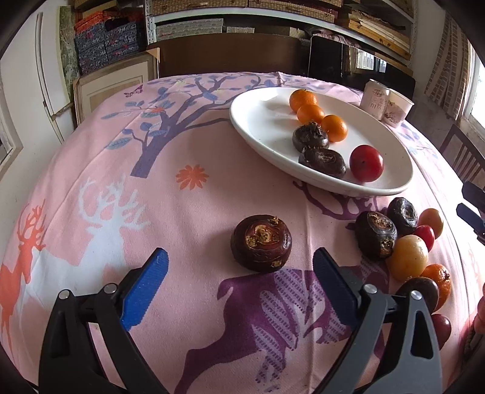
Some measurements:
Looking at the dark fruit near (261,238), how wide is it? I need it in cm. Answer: Looks like 3.9 cm.
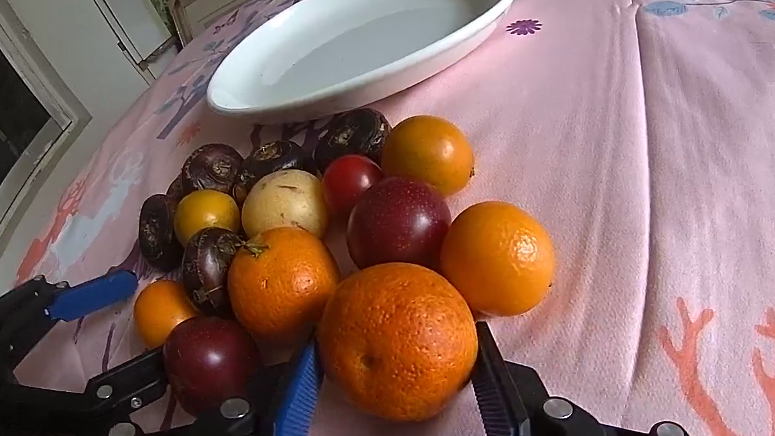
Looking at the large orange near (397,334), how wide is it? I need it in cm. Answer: Looks like 4.3 cm.
